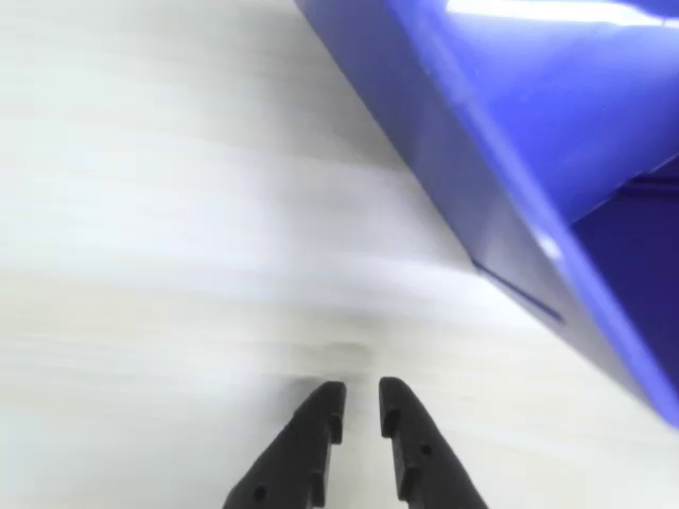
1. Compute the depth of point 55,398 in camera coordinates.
I'd estimate 5.1 in.
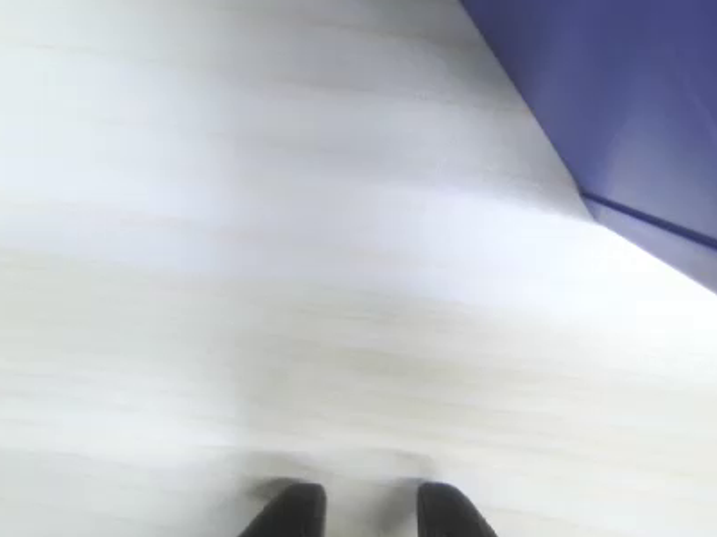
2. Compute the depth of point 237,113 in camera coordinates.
I'd estimate 4.8 in.
